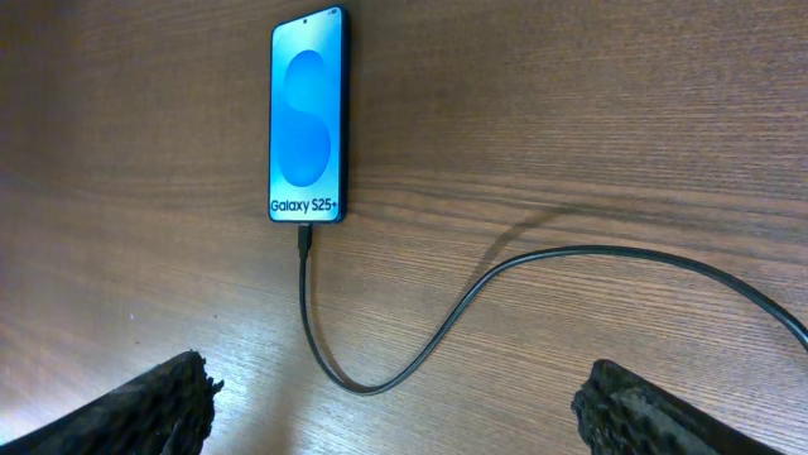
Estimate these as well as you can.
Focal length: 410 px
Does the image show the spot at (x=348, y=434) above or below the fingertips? below
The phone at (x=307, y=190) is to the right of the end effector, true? no
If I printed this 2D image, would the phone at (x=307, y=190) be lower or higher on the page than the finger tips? higher
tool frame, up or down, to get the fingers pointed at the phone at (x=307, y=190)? down
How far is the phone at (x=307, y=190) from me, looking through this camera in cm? 31.1 cm
